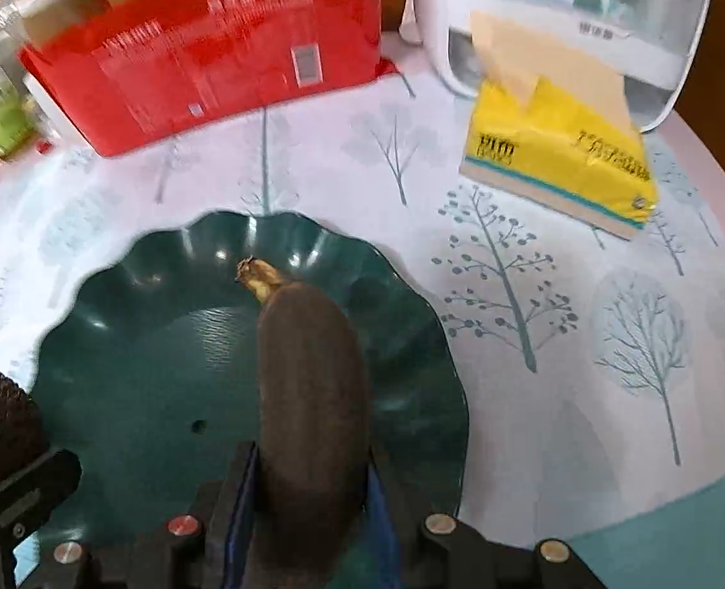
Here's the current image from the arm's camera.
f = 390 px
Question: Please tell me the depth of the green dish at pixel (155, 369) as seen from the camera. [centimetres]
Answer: ~18.7 cm

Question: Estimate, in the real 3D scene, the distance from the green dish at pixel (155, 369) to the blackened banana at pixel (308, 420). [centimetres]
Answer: ~13.1 cm

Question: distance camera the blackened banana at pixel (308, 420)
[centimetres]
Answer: ~10.0 cm

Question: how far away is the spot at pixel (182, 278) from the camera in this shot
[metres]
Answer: ~0.209 m

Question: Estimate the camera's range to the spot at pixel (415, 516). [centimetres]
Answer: ~7.9 cm

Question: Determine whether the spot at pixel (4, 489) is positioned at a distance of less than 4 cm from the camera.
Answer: nope

